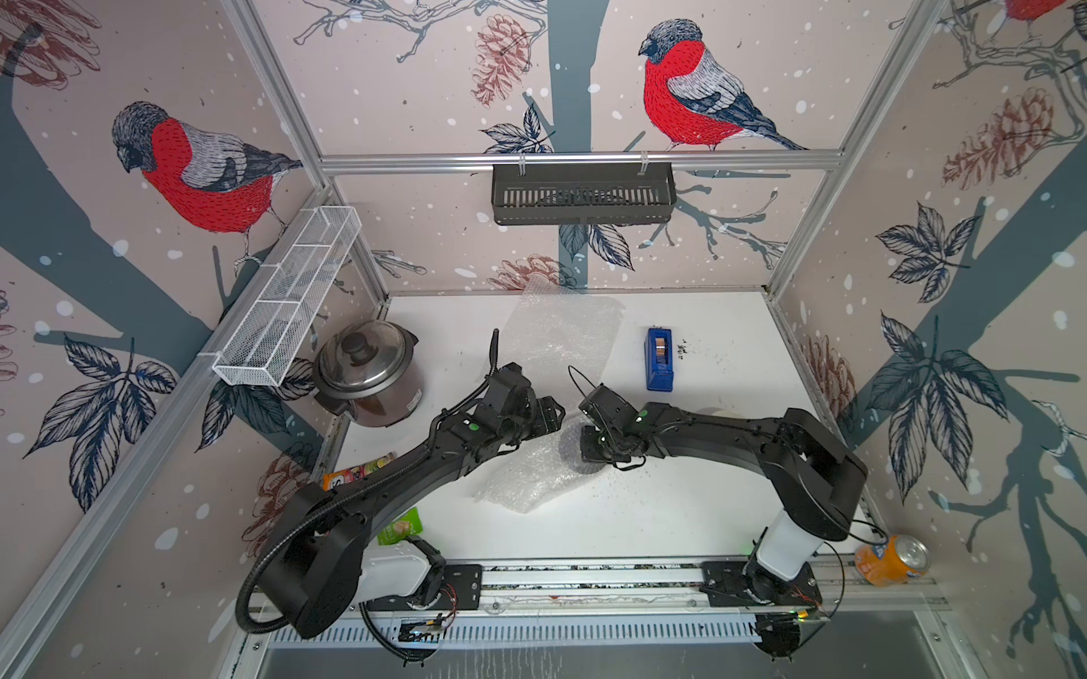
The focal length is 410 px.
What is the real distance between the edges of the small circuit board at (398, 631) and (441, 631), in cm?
8.1
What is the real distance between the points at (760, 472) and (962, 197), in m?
0.572
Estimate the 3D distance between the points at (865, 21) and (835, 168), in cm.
28.3
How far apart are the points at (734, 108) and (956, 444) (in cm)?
75.2
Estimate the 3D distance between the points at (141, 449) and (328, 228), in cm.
56.4
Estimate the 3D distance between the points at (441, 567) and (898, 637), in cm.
79.0
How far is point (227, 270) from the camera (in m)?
0.724
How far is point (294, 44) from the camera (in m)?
0.784
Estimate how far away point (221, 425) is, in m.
0.701
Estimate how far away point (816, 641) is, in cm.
69.9
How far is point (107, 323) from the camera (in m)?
0.529
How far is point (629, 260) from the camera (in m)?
1.210
